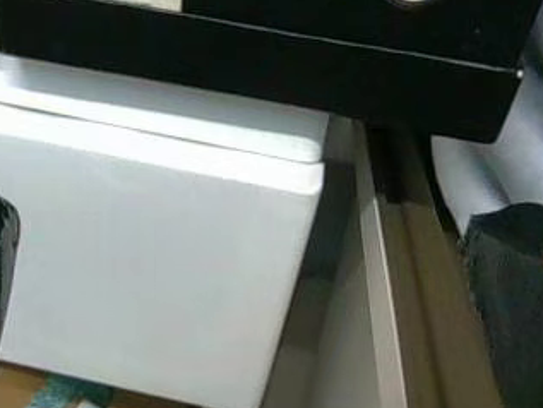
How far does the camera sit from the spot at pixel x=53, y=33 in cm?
The depth is 26.7 cm.
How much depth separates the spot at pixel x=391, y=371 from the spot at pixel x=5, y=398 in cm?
18.6 cm, approximately.
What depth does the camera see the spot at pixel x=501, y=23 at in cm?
Roughly 24.8 cm from the viewpoint.
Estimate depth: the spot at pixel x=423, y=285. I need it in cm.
Roughly 30.5 cm from the viewpoint.
